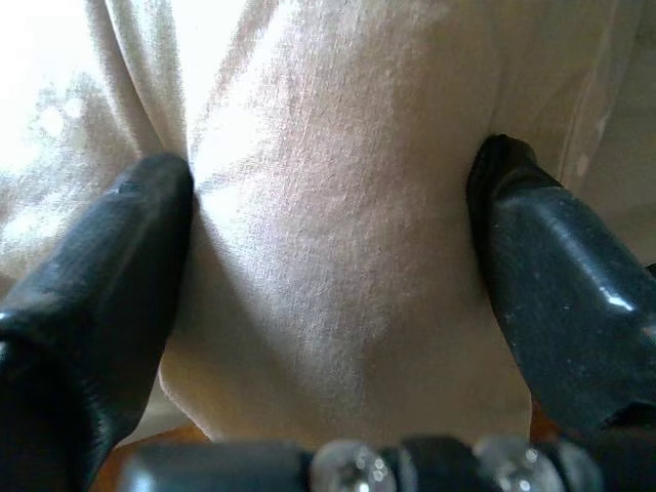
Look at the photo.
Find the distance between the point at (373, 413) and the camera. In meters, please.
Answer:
0.078 m
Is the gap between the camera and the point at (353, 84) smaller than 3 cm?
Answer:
Nope
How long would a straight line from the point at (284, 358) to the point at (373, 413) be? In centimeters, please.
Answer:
2.0 cm
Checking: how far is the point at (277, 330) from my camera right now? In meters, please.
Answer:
0.074 m
